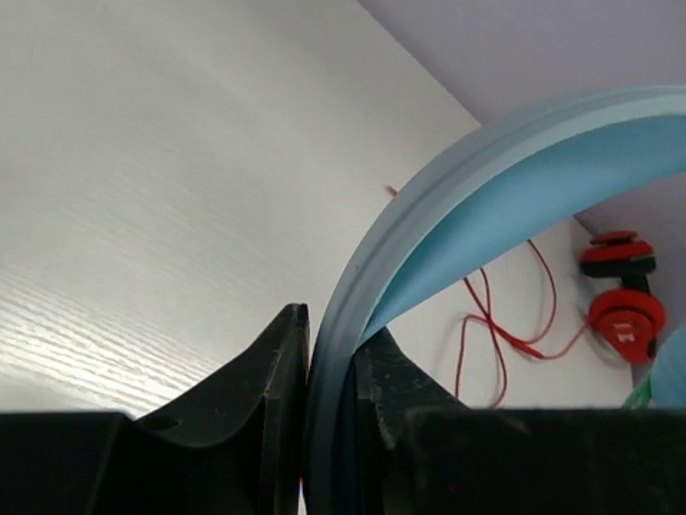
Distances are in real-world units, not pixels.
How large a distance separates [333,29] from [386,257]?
1.475ft

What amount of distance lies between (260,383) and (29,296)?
227 mm

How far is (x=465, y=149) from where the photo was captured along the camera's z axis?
11.1cm

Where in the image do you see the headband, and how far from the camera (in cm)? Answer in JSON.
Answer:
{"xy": [536, 175], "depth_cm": 12.4}

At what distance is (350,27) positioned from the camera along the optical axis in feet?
1.731

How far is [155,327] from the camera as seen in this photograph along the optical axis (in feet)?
1.024

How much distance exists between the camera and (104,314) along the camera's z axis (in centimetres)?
29.5

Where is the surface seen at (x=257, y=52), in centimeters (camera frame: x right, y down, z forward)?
(-6.5, -15.7, 43.1)

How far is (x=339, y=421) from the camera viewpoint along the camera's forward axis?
0.114m

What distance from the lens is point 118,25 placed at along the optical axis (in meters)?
0.351

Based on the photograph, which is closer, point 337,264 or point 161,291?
point 161,291

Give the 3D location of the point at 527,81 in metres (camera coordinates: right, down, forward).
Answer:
(0.200, -0.191, 0.603)

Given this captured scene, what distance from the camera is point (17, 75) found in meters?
0.299

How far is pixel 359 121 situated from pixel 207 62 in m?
0.150

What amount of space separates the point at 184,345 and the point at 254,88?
202 mm

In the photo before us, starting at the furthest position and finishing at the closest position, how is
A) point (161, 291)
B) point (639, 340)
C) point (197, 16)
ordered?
point (639, 340)
point (197, 16)
point (161, 291)

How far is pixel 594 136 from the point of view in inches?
4.90

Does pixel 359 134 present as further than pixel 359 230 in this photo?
Yes
